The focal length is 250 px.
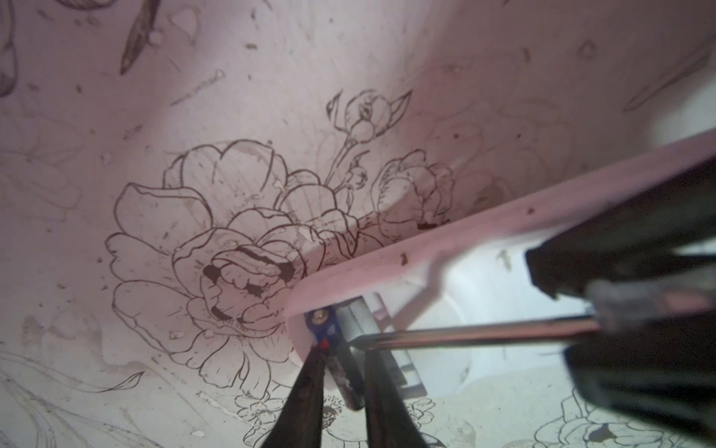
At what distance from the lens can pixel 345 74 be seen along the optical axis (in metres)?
0.073

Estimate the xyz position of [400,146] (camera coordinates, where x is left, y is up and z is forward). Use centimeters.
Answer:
(-1.8, 2.1, 8.0)

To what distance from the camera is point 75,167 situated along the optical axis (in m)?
0.083

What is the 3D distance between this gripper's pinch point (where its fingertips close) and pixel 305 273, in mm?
34

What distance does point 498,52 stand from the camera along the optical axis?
7.1 centimetres

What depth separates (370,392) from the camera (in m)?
0.071

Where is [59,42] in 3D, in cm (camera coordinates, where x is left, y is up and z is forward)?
(7.9, 4.6, 7.0)

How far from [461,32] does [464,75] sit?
0.010 meters

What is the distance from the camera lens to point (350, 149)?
0.264 feet

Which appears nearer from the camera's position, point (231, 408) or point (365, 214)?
point (365, 214)

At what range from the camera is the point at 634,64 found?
72 millimetres

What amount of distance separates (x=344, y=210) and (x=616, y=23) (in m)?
0.090

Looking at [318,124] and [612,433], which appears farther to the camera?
[612,433]

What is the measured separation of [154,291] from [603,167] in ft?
0.551

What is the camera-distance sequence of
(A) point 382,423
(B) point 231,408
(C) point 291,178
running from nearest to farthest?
1. (A) point 382,423
2. (C) point 291,178
3. (B) point 231,408

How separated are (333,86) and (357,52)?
0.011 meters

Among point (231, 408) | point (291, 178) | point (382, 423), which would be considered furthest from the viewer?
point (231, 408)

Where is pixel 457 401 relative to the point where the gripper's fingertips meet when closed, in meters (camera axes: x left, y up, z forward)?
(-0.058, -0.034, 0.032)

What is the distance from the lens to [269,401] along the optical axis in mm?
126

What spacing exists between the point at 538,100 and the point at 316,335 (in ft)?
0.321

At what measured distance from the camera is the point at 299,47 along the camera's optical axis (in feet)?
0.231

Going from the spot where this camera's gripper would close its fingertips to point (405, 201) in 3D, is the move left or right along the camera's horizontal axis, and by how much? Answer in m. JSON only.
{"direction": "right", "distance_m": 0.022}

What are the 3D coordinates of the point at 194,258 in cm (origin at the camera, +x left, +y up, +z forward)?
(5.6, -1.4, 9.5)

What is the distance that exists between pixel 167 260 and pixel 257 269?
0.033 m

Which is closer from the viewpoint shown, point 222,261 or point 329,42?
point 329,42

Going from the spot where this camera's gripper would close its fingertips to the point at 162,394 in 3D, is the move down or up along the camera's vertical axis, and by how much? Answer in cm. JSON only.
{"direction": "down", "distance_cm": 3.0}

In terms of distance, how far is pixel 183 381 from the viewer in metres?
0.120
